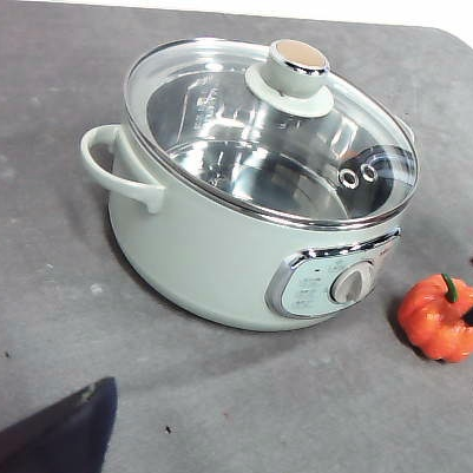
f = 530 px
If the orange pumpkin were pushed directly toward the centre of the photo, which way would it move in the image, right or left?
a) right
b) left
b)

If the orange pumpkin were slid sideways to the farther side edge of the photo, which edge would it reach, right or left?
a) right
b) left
b)

